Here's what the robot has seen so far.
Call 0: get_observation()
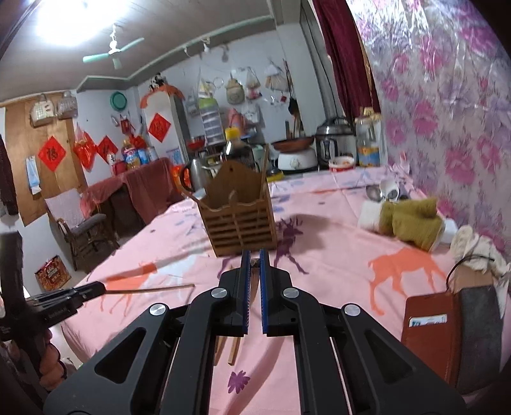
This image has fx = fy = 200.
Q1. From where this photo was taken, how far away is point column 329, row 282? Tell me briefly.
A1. Maybe 284 mm.

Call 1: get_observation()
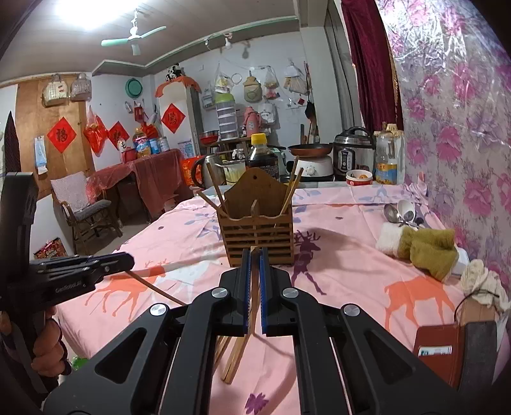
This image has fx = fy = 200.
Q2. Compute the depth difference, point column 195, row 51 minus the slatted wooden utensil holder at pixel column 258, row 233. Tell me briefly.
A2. Roughly 1732 mm.

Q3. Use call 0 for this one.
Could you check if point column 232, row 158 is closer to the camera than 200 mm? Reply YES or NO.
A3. NO

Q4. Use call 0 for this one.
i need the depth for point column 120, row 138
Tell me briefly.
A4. The depth is 2455 mm.

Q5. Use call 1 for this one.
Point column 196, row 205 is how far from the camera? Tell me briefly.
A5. I'd say 822 mm.

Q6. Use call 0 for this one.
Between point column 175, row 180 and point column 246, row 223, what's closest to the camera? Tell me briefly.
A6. Going with point column 246, row 223.

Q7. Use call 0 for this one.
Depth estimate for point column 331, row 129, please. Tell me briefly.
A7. 954 mm.

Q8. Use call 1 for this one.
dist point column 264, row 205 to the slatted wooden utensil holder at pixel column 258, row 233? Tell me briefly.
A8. Around 66 mm.

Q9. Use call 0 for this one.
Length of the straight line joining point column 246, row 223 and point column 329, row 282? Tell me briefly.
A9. The distance is about 199 mm.

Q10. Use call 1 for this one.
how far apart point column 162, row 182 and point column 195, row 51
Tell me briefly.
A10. Roughly 1992 mm.

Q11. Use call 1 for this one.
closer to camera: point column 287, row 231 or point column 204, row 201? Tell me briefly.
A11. Point column 287, row 231, by the look of it.

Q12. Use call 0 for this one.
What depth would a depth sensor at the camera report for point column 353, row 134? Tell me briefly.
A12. Close to 905 mm.

